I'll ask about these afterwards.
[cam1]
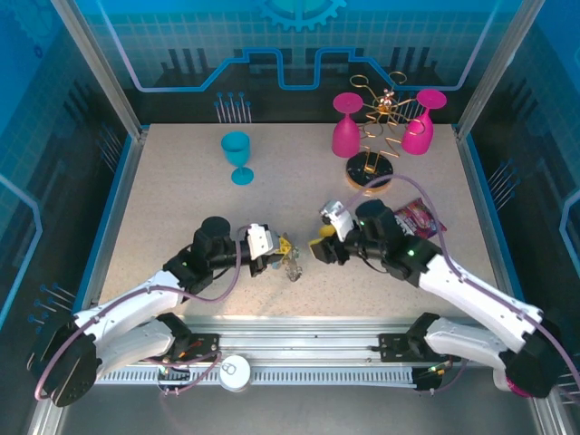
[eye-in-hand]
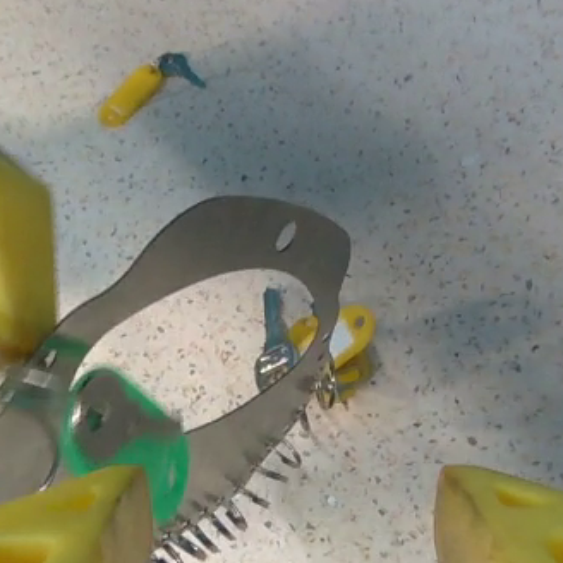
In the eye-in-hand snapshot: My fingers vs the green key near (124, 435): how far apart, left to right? Should be 3.1 cm to the left.
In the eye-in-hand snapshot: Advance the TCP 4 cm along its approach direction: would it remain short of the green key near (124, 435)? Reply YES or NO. NO
